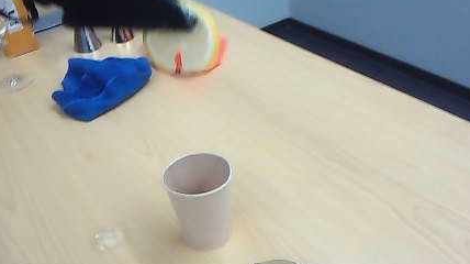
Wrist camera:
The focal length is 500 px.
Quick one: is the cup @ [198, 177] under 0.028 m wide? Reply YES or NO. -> NO
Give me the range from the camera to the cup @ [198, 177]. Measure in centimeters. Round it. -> 57 cm
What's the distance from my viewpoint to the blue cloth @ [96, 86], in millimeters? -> 876 mm
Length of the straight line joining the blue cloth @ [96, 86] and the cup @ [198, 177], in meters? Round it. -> 0.38 m
